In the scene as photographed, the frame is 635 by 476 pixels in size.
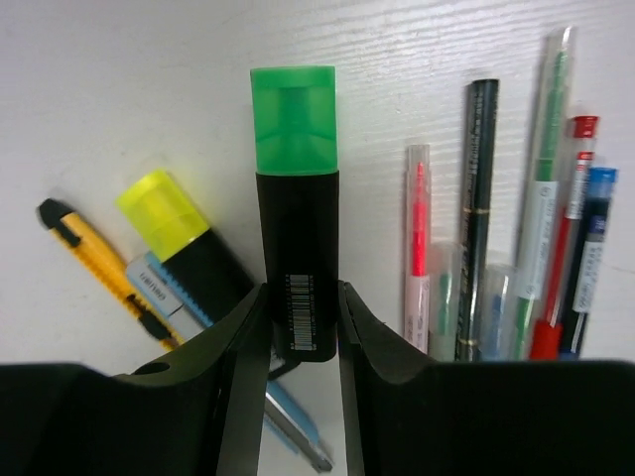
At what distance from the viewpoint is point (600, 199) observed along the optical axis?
14.8 cm

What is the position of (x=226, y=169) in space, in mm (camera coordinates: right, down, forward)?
(-39, -30, 166)

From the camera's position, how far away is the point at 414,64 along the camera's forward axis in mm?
148

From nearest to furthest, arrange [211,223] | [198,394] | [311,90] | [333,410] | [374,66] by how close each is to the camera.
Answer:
[198,394] < [311,90] < [374,66] < [211,223] < [333,410]

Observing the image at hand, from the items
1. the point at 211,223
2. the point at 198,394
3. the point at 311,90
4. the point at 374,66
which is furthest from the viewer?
the point at 211,223

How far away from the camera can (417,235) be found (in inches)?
6.35

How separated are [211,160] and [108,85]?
52mm

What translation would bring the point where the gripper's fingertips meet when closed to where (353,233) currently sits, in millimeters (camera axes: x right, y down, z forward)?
(20, -22, 20)

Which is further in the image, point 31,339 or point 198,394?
point 31,339

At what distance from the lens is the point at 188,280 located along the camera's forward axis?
16.7 centimetres

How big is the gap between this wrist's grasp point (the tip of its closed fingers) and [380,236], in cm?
4.2

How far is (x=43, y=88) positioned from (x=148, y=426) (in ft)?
0.574

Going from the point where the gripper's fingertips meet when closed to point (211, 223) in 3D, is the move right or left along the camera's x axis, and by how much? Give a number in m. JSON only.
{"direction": "left", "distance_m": 0.042}

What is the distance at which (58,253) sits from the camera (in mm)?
185

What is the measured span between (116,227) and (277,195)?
9.7 centimetres

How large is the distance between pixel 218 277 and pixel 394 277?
7.6cm

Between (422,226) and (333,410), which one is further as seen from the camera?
(333,410)

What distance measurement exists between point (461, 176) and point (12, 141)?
19.5cm

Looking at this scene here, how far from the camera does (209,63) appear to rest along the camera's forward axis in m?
0.155

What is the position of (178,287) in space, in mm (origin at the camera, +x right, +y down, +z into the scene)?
(-63, 21, 174)

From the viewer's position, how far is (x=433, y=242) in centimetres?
16.6

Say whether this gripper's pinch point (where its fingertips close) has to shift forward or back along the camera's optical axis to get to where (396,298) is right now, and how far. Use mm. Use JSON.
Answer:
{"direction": "forward", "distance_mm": 26}

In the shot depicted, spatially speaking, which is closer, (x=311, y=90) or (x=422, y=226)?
(x=311, y=90)

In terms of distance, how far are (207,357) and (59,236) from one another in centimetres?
13.7

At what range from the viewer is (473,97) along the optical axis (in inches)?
5.72

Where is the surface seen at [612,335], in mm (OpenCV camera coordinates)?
(129, 42, 170)

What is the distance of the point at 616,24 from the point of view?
0.452ft
